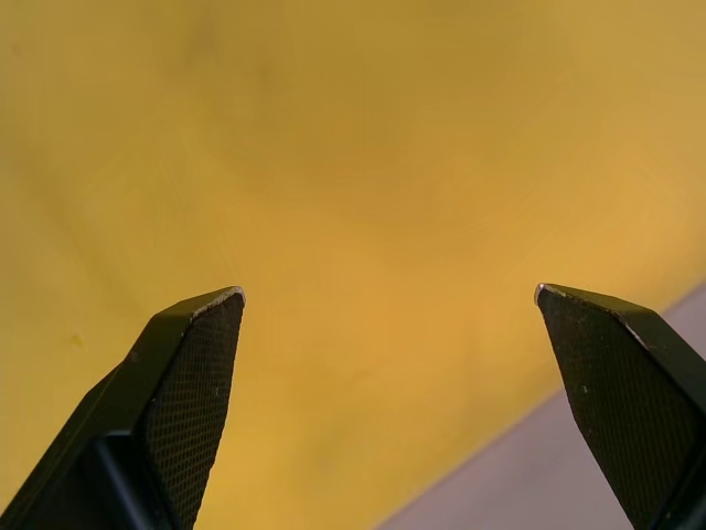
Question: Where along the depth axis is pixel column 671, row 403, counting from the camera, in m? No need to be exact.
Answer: 0.06 m.

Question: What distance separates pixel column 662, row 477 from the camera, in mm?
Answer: 63 mm.

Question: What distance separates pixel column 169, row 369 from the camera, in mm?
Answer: 64 mm.

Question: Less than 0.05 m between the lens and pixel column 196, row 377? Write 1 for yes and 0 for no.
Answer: 0

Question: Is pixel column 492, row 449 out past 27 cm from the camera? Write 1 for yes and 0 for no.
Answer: 0

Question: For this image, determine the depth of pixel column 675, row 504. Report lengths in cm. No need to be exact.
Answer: 6 cm.

